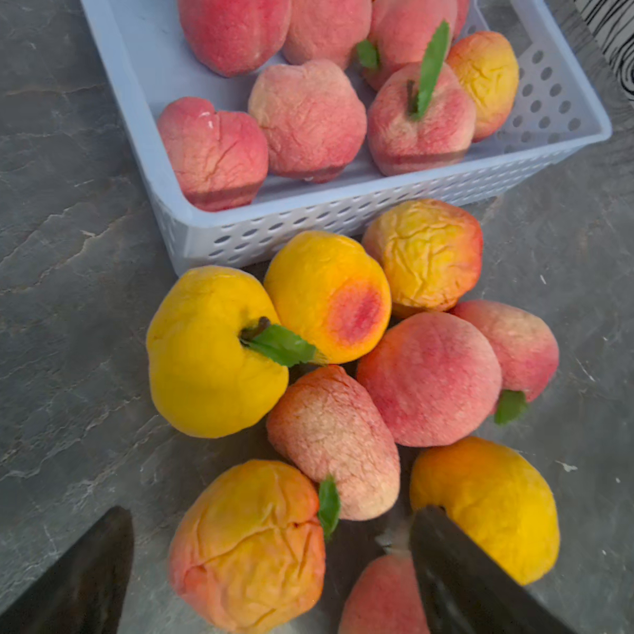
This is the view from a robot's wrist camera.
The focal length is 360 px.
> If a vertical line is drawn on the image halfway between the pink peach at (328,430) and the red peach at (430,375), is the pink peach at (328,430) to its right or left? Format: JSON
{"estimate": "left"}
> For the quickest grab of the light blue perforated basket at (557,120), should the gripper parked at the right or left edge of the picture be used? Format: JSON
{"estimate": "right"}
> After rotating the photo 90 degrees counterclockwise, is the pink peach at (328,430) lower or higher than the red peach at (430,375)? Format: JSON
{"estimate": "lower"}
